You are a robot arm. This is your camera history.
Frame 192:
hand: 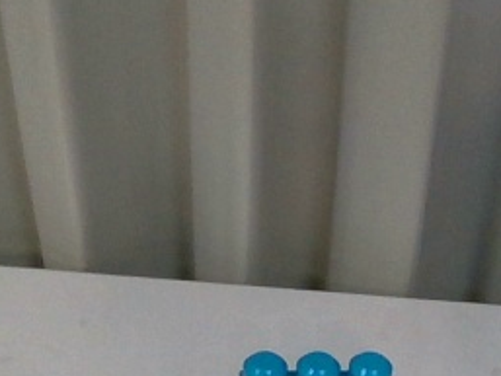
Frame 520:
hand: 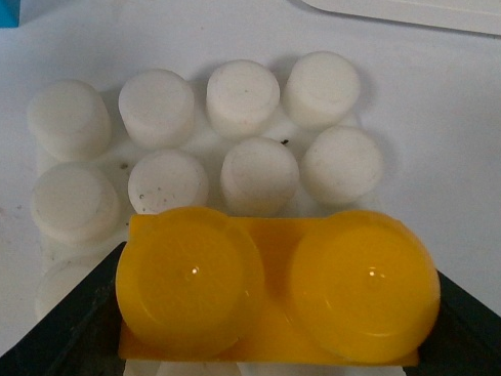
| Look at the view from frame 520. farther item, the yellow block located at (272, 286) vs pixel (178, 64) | pixel (178, 64) |
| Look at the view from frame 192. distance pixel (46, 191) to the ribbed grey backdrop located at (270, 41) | 9.0 in |
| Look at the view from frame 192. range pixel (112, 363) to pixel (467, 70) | 13.8 in |
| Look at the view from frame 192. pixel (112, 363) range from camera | 22.0 in |
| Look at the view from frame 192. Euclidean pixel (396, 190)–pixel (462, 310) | 4.5 in |
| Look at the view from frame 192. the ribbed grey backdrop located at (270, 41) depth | 24.5 in |
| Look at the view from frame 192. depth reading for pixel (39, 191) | 26.9 in |
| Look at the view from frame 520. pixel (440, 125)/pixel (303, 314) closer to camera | pixel (303, 314) |
